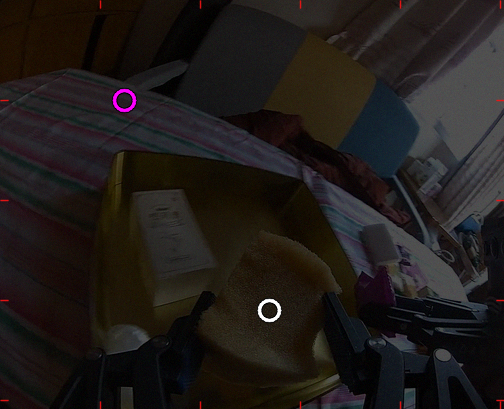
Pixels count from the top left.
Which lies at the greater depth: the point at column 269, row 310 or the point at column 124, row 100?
point at column 124, row 100
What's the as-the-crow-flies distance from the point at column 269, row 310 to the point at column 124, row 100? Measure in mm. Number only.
501
